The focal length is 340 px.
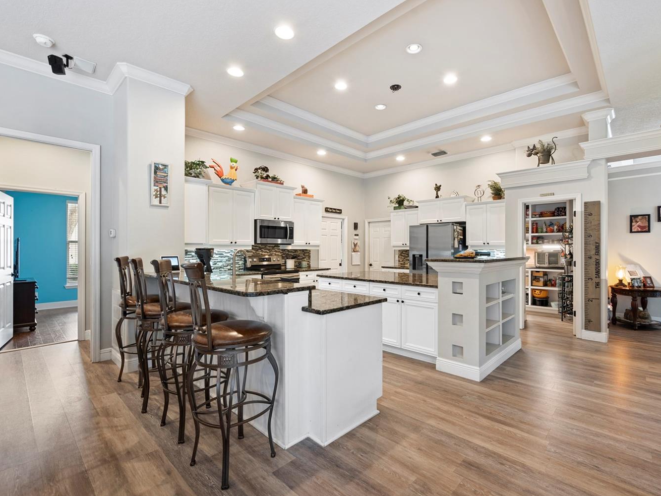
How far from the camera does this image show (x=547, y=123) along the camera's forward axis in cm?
472

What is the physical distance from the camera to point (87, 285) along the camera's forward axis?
4956mm

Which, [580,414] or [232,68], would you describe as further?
[232,68]

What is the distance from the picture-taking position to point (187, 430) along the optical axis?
7.80 ft

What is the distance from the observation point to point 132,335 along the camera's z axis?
3.68 metres

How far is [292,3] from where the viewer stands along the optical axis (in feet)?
8.57

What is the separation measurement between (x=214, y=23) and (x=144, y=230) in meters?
2.14

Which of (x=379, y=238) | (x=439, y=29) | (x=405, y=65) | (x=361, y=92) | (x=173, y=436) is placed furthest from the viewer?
(x=379, y=238)

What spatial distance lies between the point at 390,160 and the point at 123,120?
4.81 meters

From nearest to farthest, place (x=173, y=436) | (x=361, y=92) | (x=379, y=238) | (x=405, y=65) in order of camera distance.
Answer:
(x=173, y=436) → (x=405, y=65) → (x=361, y=92) → (x=379, y=238)

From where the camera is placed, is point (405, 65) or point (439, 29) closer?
point (439, 29)

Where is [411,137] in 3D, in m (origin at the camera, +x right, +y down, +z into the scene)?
(1.47, -1.98, 5.92)

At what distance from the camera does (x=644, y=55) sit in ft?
9.74

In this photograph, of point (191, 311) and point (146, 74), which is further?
point (146, 74)

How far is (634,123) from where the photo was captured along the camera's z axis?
4.71 metres

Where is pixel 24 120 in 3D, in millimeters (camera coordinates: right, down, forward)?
(-3006, -1259, 3579)

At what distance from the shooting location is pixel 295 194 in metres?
6.74

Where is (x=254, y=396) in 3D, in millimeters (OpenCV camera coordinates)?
(-522, 1041, 2421)

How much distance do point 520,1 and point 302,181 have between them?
190 inches

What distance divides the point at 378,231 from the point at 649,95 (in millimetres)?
5113

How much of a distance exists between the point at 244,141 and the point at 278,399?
4866 mm

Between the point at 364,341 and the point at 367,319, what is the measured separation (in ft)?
0.49

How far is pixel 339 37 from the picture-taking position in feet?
9.82
